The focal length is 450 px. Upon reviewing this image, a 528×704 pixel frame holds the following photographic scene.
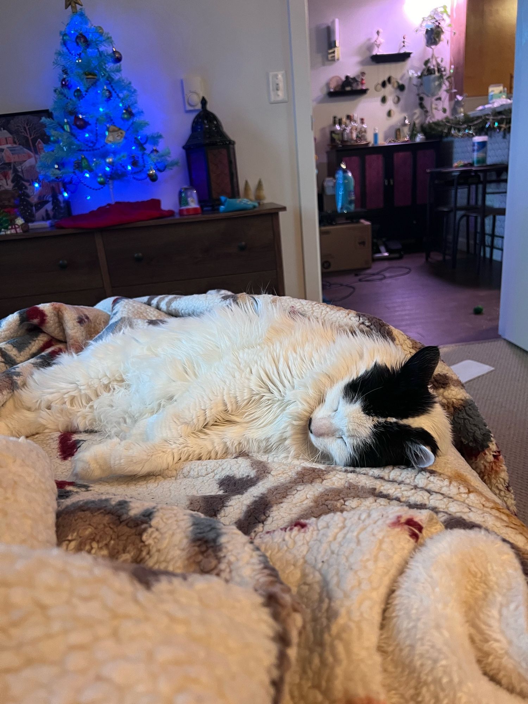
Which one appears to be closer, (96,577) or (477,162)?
(96,577)

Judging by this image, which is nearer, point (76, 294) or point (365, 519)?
point (365, 519)

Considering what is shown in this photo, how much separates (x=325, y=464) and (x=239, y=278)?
1.76 m

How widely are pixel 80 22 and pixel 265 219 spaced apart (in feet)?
4.35

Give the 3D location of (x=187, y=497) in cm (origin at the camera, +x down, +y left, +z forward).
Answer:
(25, 13, 77)

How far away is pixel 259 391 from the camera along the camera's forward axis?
1.11m

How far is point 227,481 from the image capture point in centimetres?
85

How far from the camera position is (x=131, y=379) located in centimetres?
121

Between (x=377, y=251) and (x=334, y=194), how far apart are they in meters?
0.88

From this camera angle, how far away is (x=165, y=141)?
9.26ft

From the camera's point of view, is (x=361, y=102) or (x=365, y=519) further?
(x=361, y=102)

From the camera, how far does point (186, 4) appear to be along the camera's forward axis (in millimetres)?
2617

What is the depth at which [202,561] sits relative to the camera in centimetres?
47

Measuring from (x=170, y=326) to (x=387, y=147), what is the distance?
5213 millimetres

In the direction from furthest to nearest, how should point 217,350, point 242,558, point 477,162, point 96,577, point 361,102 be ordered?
point 361,102
point 477,162
point 217,350
point 242,558
point 96,577

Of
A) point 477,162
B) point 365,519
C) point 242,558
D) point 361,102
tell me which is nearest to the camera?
point 242,558

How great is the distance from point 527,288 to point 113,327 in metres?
2.22

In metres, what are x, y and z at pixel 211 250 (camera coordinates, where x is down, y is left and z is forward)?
(-0.56, 0.29, 2.52)

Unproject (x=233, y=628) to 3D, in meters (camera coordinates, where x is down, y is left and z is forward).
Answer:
(0.22, 0.02, 0.35)

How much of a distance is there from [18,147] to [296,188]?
5.60 feet

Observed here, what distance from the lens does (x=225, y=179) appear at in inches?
109

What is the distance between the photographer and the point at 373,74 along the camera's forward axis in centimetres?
566

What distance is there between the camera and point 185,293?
2.58 metres
